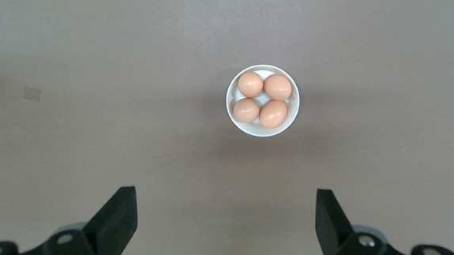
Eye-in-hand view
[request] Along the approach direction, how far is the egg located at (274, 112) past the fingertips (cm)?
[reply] 33.7 centimetres
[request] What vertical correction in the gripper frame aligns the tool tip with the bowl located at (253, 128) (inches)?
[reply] 2.2 inches down
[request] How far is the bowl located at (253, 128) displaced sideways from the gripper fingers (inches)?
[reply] 0.8 inches to the right
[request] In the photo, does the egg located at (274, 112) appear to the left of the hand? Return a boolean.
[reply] false
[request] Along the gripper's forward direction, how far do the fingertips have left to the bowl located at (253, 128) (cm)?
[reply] 34.5 centimetres
